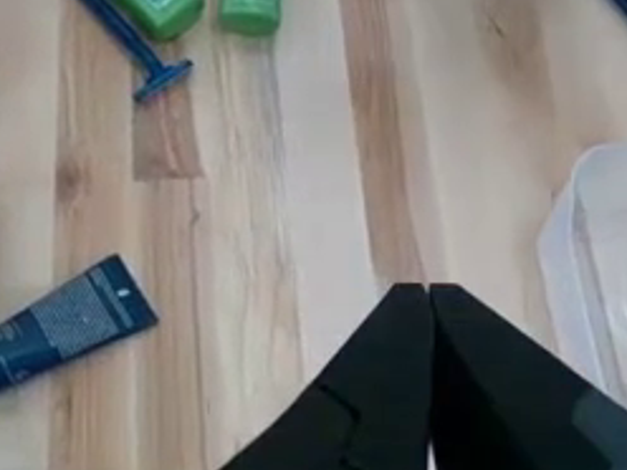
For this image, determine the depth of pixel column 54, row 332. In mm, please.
Approximately 431 mm.
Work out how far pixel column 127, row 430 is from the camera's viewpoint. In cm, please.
Approximately 43.4 cm.
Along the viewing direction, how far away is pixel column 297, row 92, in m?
Approximately 0.504 m.
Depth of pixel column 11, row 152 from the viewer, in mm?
Approximately 479 mm.
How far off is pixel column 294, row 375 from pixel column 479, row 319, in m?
Approximately 0.364 m.
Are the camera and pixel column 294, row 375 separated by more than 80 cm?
No.
